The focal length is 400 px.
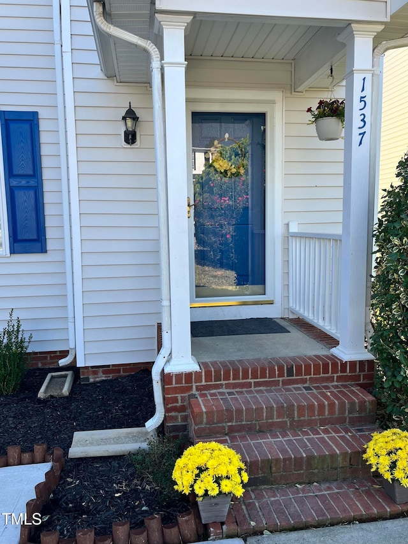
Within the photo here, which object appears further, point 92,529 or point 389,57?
point 389,57

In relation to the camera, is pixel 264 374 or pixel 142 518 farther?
pixel 264 374

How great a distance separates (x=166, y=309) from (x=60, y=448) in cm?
113

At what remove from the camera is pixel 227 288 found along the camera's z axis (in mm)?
4074

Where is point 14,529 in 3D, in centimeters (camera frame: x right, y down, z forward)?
(-93, 127, 198)

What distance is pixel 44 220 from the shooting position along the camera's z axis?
4.02 meters

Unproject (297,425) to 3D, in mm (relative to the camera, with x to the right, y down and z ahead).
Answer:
(569, 935, 2459)

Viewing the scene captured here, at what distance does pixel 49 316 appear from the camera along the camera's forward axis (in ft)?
13.5

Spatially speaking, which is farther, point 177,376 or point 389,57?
point 389,57

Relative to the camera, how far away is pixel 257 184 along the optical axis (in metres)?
4.04

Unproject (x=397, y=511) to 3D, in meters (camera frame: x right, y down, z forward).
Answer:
(0.97, 1.20, 2.02)

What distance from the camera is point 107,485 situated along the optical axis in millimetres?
2291

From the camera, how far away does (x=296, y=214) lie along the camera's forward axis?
4055mm

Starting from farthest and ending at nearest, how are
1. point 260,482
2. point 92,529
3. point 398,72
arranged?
point 398,72, point 260,482, point 92,529

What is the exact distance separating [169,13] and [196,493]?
2621mm

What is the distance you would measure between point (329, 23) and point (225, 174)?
1.64 m

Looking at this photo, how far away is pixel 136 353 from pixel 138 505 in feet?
6.30

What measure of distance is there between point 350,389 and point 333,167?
2364mm

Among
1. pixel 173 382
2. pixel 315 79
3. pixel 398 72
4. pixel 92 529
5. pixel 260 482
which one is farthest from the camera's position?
pixel 398 72

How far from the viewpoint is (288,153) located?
3.97 meters

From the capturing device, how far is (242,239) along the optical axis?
4066 mm

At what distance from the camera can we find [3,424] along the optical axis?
118 inches

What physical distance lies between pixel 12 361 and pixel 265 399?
229 cm
